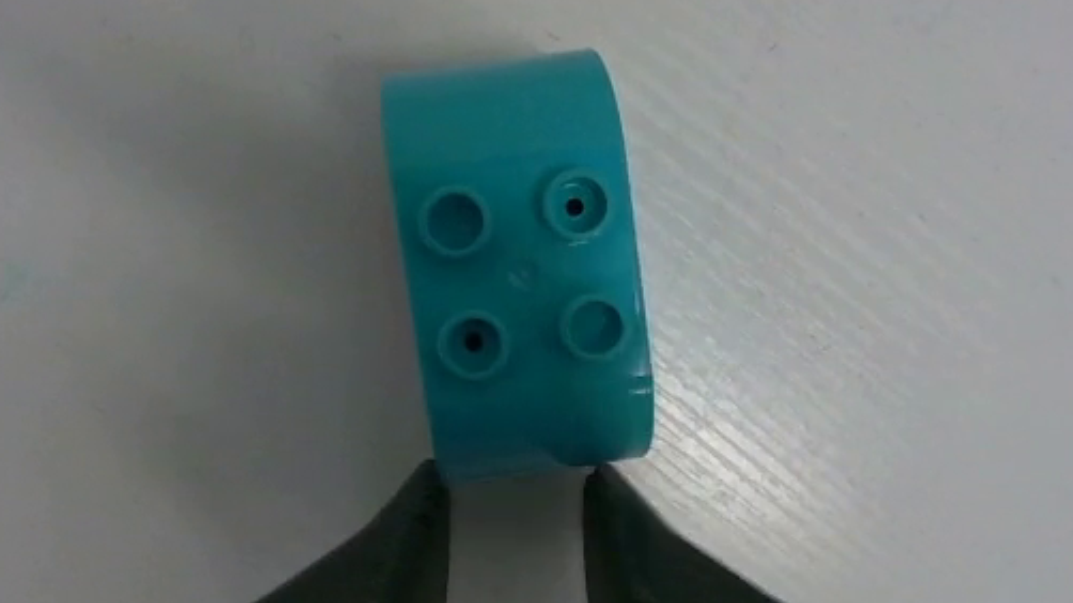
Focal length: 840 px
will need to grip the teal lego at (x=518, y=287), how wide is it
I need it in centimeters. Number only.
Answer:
3.2
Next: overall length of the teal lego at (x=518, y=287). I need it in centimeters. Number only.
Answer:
5.9
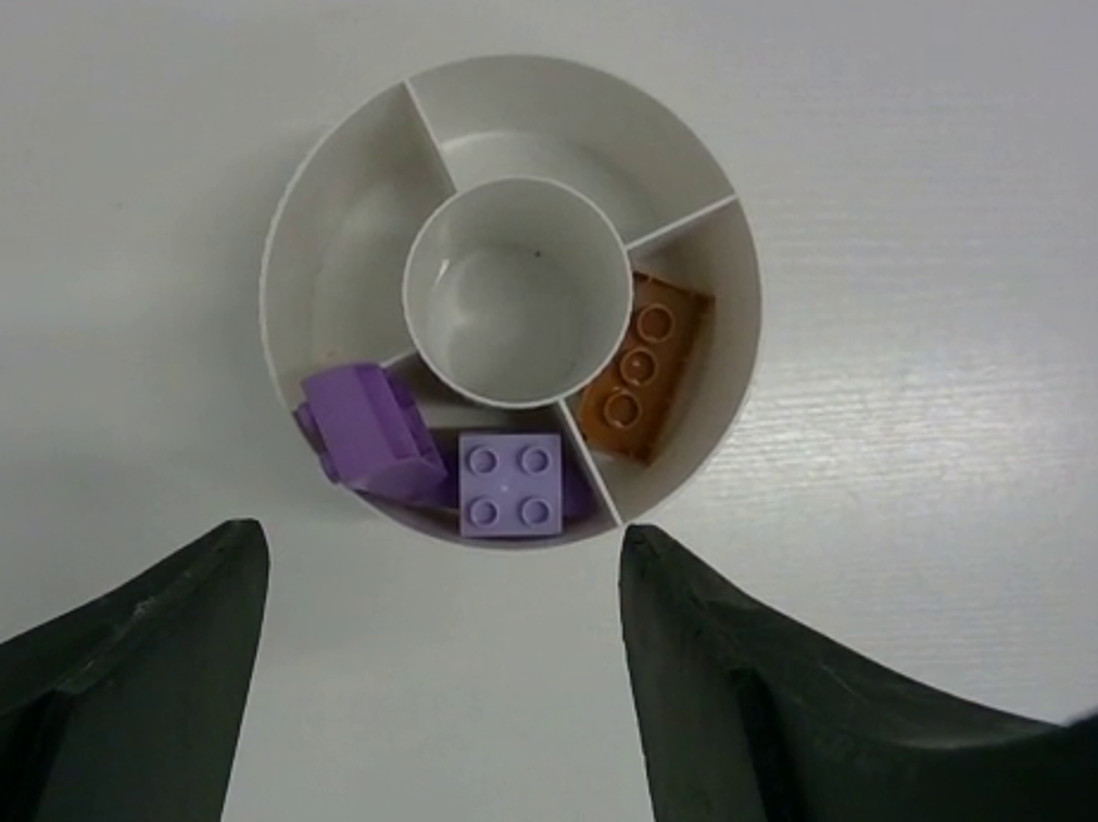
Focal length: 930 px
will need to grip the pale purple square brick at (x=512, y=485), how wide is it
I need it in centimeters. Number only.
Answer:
3.2
